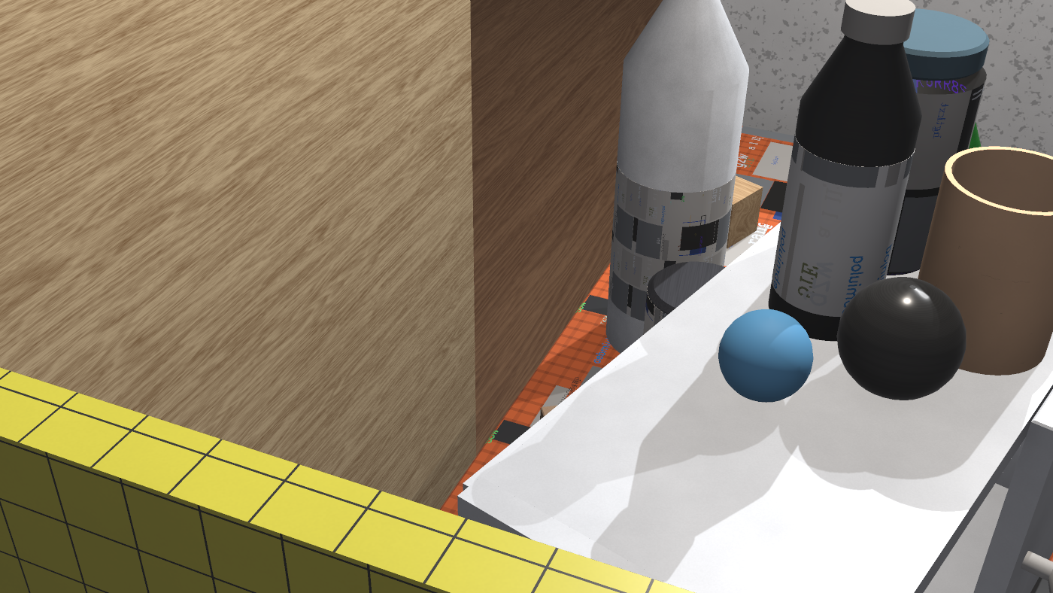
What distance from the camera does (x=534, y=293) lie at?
253.0 centimetres

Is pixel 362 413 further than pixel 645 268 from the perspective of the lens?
Yes

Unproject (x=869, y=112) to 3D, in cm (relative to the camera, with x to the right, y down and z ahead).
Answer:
(15.3, -8.2, 51.5)

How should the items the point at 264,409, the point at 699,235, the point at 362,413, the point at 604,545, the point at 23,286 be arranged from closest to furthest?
1. the point at 604,545
2. the point at 23,286
3. the point at 699,235
4. the point at 264,409
5. the point at 362,413

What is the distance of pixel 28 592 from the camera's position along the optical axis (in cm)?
30.5

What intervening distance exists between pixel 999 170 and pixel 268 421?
0.765 m

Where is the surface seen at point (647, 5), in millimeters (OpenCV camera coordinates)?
(419, -1008, 4019)

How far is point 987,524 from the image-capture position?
74.9 centimetres

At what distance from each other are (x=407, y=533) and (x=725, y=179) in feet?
2.042

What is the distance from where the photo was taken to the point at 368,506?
0.253 m

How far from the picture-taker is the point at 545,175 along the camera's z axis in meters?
2.978

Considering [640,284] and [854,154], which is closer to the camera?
[854,154]

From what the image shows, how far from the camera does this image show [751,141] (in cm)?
123.6

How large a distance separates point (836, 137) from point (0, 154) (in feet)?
1.709

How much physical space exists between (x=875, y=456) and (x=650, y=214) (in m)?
0.358

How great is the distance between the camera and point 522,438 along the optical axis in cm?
51.6

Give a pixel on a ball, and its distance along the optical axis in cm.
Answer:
(901, 339), 50.7 cm

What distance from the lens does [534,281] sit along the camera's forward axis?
8.421 ft
